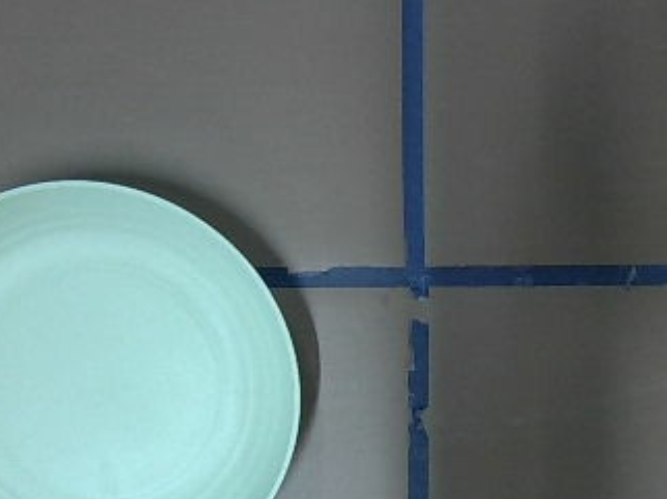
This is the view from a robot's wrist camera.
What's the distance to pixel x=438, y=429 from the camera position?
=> 47.5 centimetres.
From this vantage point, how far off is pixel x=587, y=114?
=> 46.3 centimetres.
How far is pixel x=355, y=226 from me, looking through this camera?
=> 47.2 centimetres.
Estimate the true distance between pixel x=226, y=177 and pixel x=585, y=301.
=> 18.5 centimetres.
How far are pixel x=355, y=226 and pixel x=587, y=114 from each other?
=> 12.4 centimetres.
